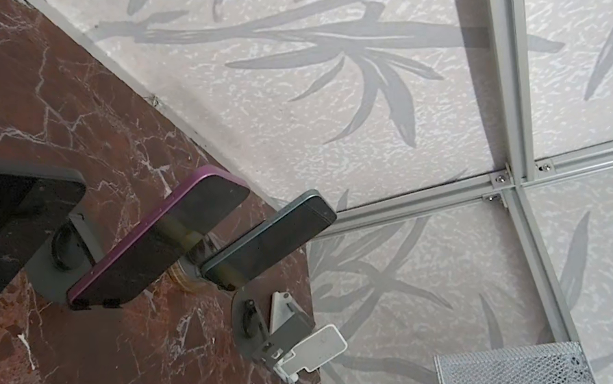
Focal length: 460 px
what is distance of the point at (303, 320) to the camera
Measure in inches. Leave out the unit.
23.7
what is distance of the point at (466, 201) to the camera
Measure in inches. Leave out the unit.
35.5
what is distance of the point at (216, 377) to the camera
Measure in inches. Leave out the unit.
21.0
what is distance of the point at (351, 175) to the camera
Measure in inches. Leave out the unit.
33.5
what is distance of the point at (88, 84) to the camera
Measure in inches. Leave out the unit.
17.0
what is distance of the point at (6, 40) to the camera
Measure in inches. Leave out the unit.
13.6
